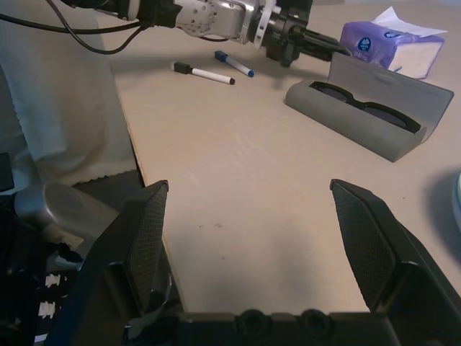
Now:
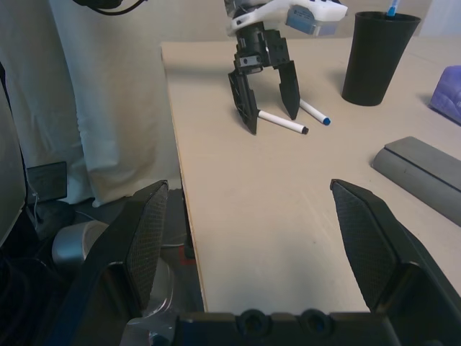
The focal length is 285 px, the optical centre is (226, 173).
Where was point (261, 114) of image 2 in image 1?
[194, 71]
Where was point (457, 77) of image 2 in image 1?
[351, 31]
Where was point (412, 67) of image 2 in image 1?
[327, 29]
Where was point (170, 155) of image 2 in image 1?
[120, 136]
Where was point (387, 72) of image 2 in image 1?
hidden
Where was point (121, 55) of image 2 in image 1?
[54, 35]
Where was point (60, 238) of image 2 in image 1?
[20, 196]
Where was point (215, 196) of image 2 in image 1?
[158, 136]
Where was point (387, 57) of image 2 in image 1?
hidden
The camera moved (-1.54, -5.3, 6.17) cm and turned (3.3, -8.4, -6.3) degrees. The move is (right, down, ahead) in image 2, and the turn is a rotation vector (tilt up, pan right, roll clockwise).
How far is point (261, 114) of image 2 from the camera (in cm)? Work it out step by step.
Same point in image 1: (194, 71)
Lens distortion: small
With the camera's turn undone = (194, 71) rotated by (-3.3, 8.4, 6.3) degrees = (246, 89)
Disparity in y = 89 - 114 = -25 px
Pixels from centre = 89 - 173 = -84 px
Depth = (focal length * move down - pixels from centre * move ahead) / disparity = (285 * (-5.3) - (-84) * 6.17) / (-25) = (-1510.5 - (-518.28)) / (-25) = -992.22 / (-25) = 39.7 cm
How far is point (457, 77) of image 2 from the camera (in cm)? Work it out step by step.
Same point in image 1: (351, 31)
Lens distortion: small
With the camera's turn undone = (351, 31) rotated by (-3.3, 8.4, 6.3) degrees = (416, 58)
Disparity in x = 416 - 457 = -41 px
Pixels from centre = 416 - 226 = 190 px
Depth = (focal length * move right - pixels from centre * move ahead) / disparity = (285 * (-1.54) - 190 * 6.17) / (-41) = (-438.9 - 1172.3) / (-41) = -1611.2 / (-41) = 39.3 cm
